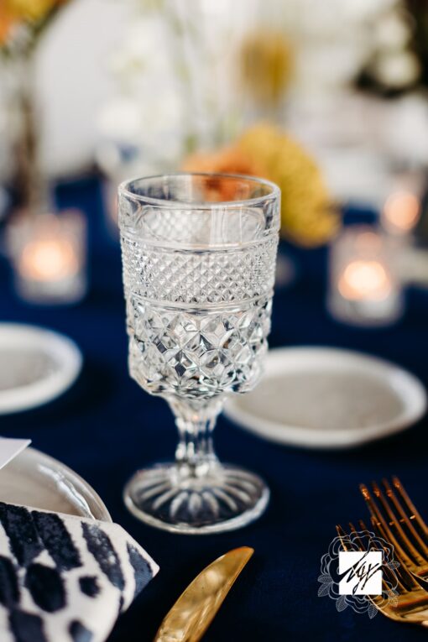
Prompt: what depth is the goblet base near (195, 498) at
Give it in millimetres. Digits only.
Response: 509

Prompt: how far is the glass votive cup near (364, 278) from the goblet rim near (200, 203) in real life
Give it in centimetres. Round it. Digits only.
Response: 32

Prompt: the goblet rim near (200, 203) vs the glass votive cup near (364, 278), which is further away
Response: glass votive cup

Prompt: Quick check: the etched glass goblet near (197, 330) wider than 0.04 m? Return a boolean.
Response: true

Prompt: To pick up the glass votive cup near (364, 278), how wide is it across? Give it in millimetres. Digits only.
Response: 51

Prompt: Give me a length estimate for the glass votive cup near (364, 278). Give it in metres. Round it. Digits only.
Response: 0.07

